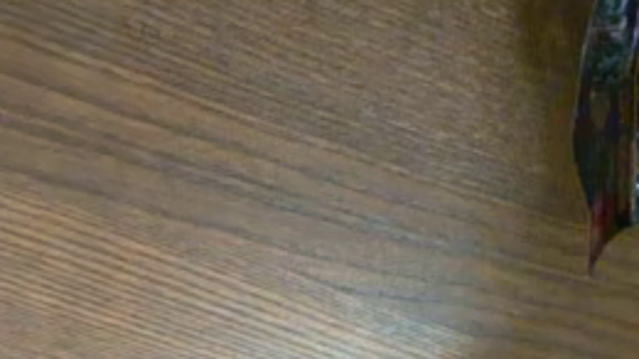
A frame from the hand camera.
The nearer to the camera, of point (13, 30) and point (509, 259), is point (13, 30).
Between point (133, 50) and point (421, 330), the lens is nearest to point (133, 50).
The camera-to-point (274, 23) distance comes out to 19.1 cm.
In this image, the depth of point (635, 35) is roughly 18.7 cm.
